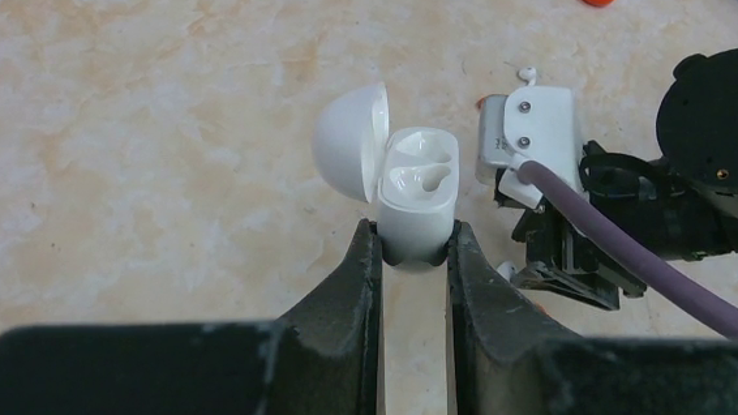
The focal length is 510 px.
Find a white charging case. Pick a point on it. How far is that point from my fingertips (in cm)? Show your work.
Where the fingertips would meet: pixel (420, 234), depth ≈ 14.9 cm
White charging case: pixel (408, 169), depth ≈ 13.0 cm
Forward = object depth - fingertip depth = 13.0 - 14.9 = -1.9 cm
Right of the fingertips ≈ -0.3 cm
Down from the fingertips ≈ -1.9 cm
Straight-line distance = √(forward² + right² + down²) = √((-1.9)² + (-0.3)² + (-1.9)²) = 2.7 cm
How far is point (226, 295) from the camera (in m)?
0.334
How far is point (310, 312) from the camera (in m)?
0.086
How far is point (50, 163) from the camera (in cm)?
34.5
